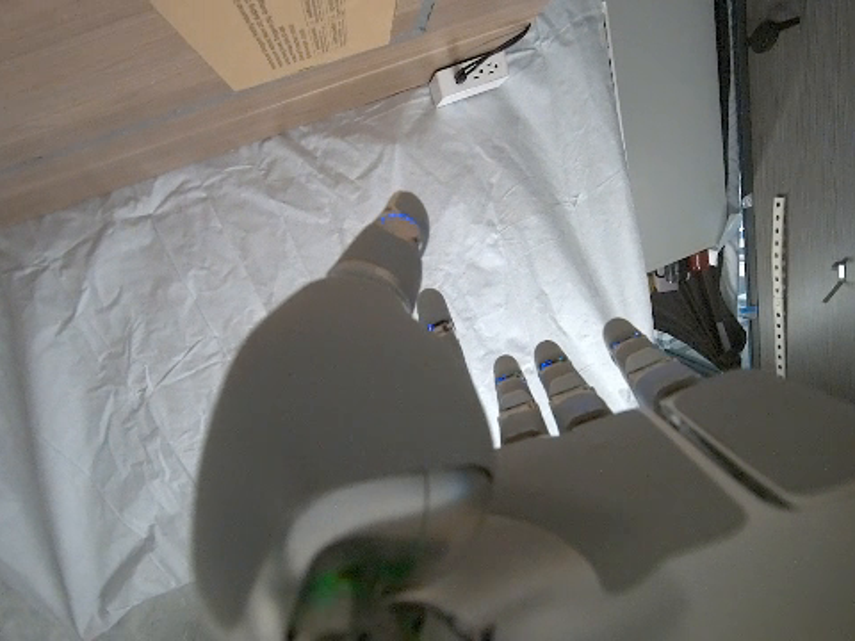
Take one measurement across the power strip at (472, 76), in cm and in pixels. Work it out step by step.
True size ≈ 14.6 cm
Edges: (432, 91), (506, 65)
Size in the image = √((506 - 432)² + (91 - 65)²) = 78 px
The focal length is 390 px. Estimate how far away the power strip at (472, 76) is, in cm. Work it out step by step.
Depth = focal length × true size / size in the image = 390 × 14.6 / 78 = 73.0 cm
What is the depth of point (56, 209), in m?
0.745
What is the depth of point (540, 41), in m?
0.774
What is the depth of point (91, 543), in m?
0.948
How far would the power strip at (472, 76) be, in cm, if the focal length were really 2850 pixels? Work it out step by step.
Depth = focal length × true size / size in the image = 2850 × 14.6 / 78 = 533.5 cm
